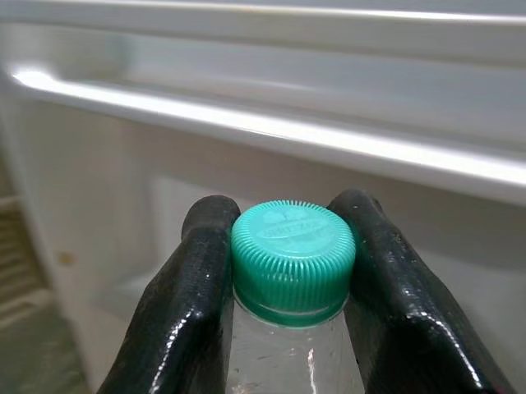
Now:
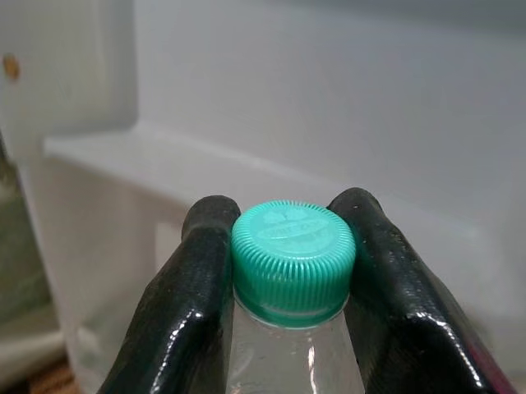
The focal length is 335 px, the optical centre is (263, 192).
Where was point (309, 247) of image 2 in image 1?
moved
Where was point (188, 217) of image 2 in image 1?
on the gripper
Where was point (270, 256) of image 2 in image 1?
moved
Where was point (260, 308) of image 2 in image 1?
on the gripper
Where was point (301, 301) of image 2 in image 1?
on the gripper
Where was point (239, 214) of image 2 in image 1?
on the gripper
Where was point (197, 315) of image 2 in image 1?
on the gripper
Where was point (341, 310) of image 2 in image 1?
on the gripper
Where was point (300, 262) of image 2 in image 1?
moved
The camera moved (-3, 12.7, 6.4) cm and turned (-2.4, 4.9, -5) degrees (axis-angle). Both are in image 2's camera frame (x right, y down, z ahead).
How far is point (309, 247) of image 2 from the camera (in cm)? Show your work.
Same point in image 1: it moved, so can't triangulate
Depth: about 7.2 cm
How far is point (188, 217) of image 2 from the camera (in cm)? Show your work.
Same point in image 1: it moves with the camera, so can't triangulate
Depth: about 8.4 cm
